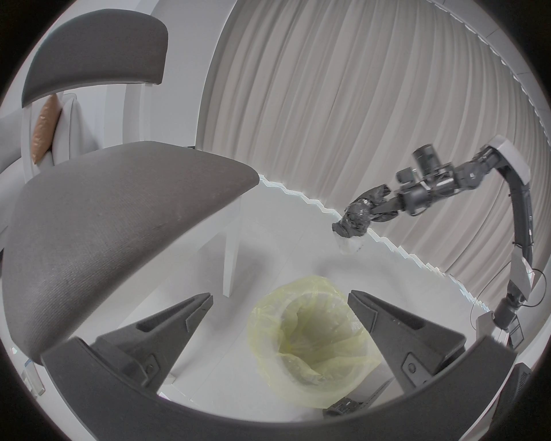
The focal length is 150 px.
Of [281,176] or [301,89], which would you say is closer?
[301,89]

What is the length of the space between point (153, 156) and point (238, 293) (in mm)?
493

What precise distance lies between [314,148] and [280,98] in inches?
23.33

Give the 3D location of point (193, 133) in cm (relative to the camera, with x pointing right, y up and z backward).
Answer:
(-106.6, 113.9, -159.2)

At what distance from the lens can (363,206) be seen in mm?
313

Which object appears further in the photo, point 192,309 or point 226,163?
point 226,163

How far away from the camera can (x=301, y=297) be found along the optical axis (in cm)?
30.1

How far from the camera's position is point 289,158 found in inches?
54.79

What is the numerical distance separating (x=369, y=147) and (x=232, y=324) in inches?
57.44

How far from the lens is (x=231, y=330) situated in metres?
0.391

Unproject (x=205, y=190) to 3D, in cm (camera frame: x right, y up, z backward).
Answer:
(-7.8, 3.4, -15.3)

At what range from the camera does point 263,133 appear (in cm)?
135.4

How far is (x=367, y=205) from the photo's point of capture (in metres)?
0.308

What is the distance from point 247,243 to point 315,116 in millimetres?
1170

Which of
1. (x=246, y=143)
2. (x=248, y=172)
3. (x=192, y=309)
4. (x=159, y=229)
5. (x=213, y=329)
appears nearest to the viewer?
(x=192, y=309)

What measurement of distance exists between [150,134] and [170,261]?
71.27 inches

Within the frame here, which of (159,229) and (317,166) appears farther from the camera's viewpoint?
(317,166)

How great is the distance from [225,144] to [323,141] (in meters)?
1.094

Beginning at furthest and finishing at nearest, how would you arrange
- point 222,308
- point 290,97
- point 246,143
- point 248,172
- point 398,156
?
1. point 246,143
2. point 290,97
3. point 398,156
4. point 222,308
5. point 248,172

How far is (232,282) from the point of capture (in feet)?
1.425

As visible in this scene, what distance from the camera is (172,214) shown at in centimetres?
11.0

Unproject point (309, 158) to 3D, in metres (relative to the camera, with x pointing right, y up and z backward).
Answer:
(0.315, 0.583, -1.304)

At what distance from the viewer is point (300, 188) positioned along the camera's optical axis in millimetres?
1469
